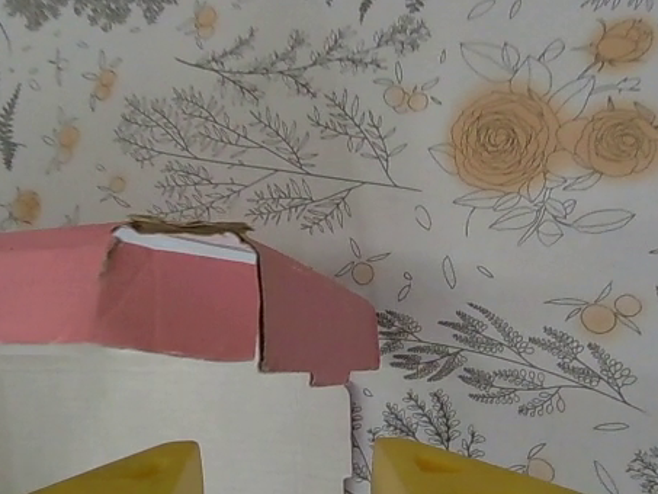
which one is more distant the paper box at (29, 301) or pixel (63, 202) pixel (63, 202)
which one is more distant pixel (32, 105) or pixel (15, 275) pixel (32, 105)
which one is more distant pixel (209, 131) or pixel (57, 278) pixel (209, 131)
Estimate how far from the lens pixel (9, 156) is. roughly 297 mm
What's the depth of pixel (196, 130) in this frame? roughly 270 mm
Roughly how far is the paper box at (29, 301) from pixel (196, 130) in the actual scene? roughly 167 mm
